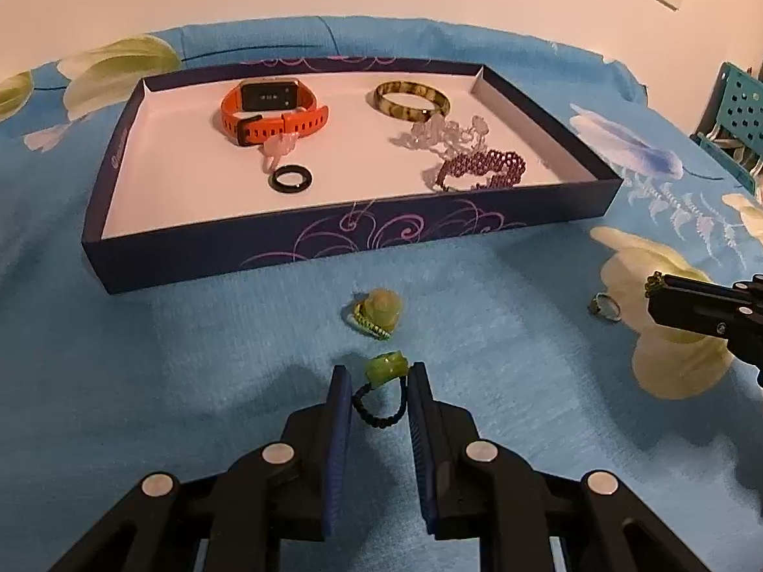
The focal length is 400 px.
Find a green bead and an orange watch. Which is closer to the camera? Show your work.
Green bead: pixel (385, 367), depth ≈ 12.9 cm
Orange watch: pixel (302, 115), depth ≈ 23.0 cm
Depths: 12.9 < 23.0
Answer: green bead
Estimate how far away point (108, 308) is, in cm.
14.5
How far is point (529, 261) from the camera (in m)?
0.198
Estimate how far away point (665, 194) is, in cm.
28.5
